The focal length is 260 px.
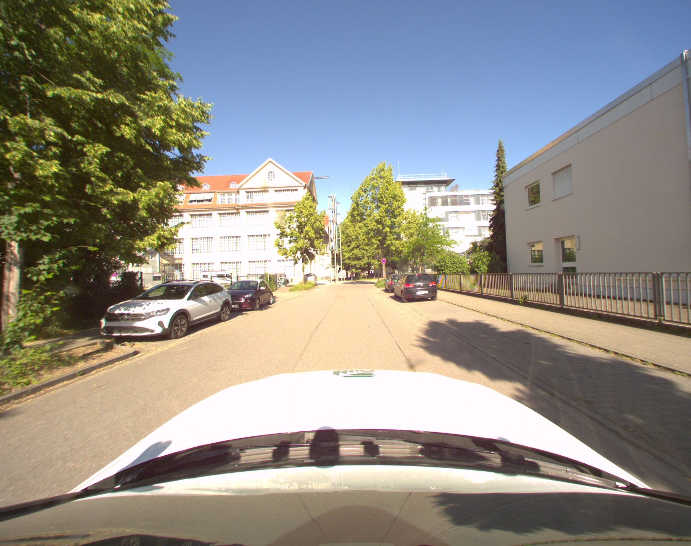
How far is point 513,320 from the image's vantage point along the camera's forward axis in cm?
724

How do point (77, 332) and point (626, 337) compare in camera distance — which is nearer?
point (626, 337)

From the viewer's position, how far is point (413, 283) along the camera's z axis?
1290cm

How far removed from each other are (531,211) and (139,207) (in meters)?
19.5

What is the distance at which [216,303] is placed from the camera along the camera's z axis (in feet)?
29.5

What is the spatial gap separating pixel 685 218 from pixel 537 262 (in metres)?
7.45

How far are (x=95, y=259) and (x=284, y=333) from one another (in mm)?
7650

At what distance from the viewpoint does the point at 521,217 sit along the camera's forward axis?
1731 centimetres

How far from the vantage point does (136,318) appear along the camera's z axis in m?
6.41

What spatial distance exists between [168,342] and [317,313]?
199 inches

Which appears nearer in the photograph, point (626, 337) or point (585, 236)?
point (626, 337)

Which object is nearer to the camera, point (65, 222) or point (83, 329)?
point (65, 222)

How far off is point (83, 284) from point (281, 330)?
278 inches

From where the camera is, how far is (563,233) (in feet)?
45.6

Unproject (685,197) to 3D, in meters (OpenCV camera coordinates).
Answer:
(11.38, -2.47, 8.78)

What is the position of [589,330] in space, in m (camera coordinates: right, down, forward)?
(5.26, 1.27, 5.69)

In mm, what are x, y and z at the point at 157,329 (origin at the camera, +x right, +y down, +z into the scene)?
(-4816, 1425, 6456)

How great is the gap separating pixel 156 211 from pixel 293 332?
455 centimetres

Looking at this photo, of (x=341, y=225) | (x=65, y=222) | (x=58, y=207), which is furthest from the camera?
(x=341, y=225)

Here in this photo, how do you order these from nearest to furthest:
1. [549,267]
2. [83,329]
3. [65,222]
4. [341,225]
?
1. [65,222]
2. [83,329]
3. [549,267]
4. [341,225]

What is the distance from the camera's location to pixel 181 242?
22.1 ft

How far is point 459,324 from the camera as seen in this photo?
7330mm

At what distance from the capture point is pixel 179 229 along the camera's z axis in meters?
6.48
